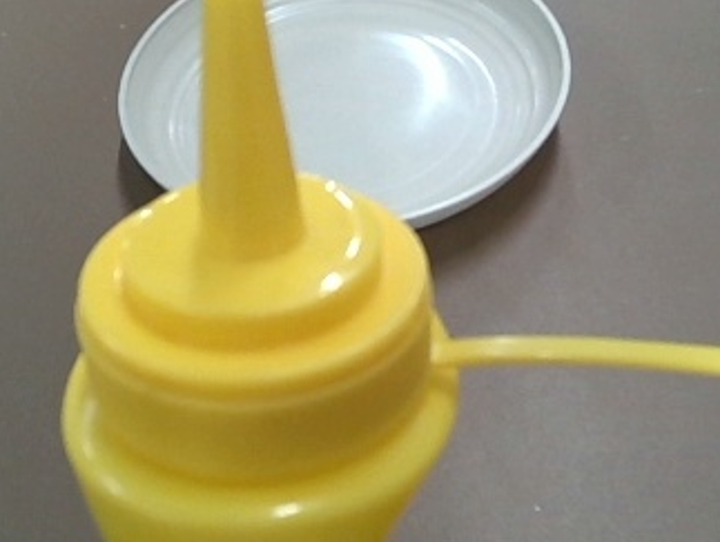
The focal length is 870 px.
[request] Guess how far pixel (339,70) is from the lens.
[A] 16.0 inches [B] 7.4 inches
[reply] A
[request] Guess how far pixel (482,293) is from the lens.
[A] 13.0 inches [B] 6.0 inches
[reply] A
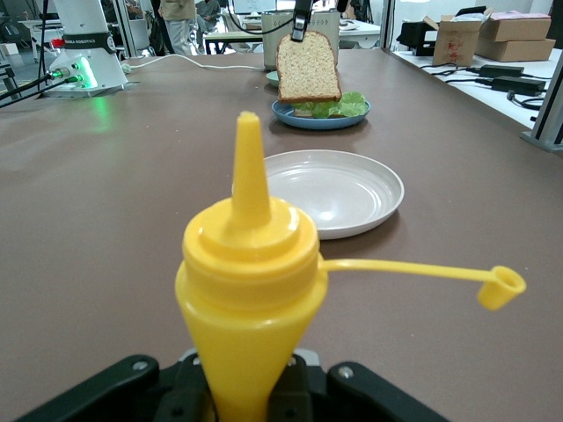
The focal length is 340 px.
[request] Guess how far pixel (521,165) is from the lens.
[A] 8.8 inches [B] 4.0 inches [C] 19.2 inches [D] 41.9 inches
[reply] C
[request] Guess how far pixel (134,114) is from the lens.
[A] 30.4 inches [B] 10.4 inches [C] 14.9 inches [D] 21.3 inches
[reply] A
